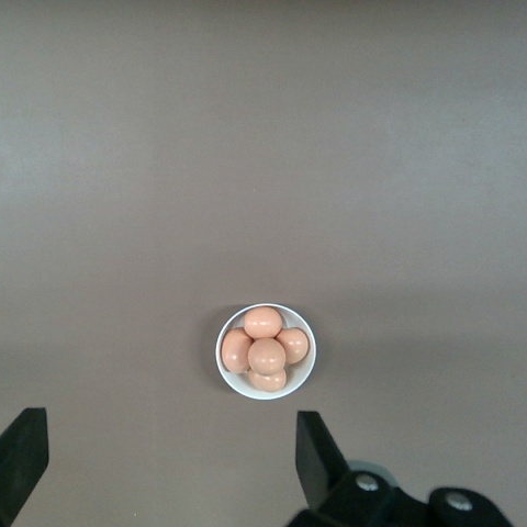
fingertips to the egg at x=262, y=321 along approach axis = 33 centimetres
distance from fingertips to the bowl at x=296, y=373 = 38 centimetres
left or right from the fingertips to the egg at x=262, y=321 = Right
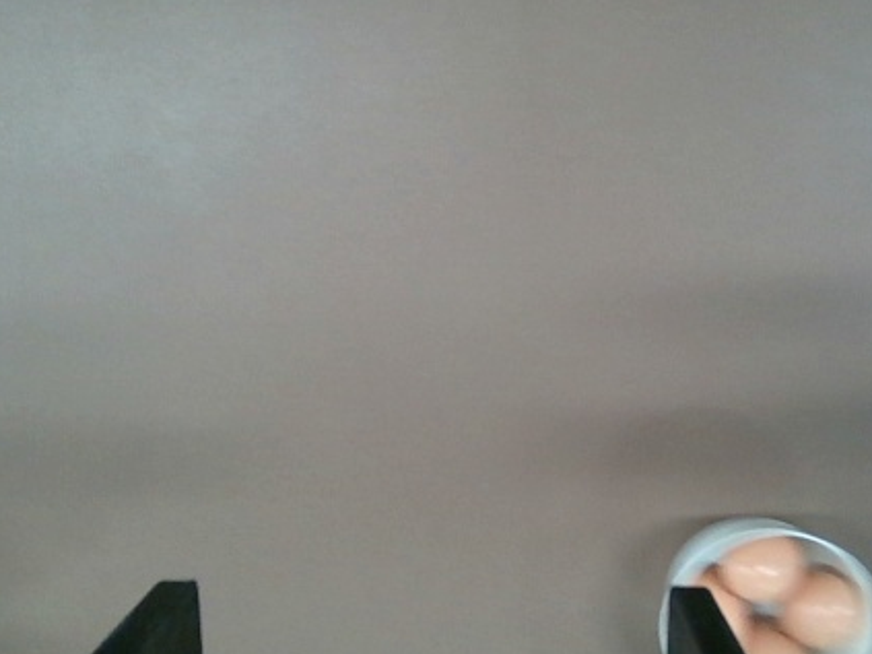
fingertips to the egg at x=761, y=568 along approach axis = 26 centimetres
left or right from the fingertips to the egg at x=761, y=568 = Right
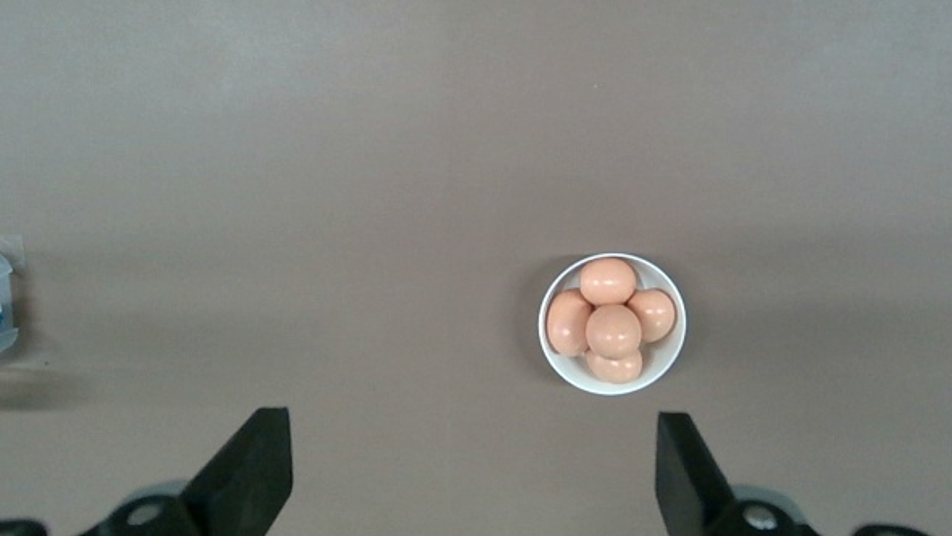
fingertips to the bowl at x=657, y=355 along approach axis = 34 centimetres
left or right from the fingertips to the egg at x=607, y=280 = Right
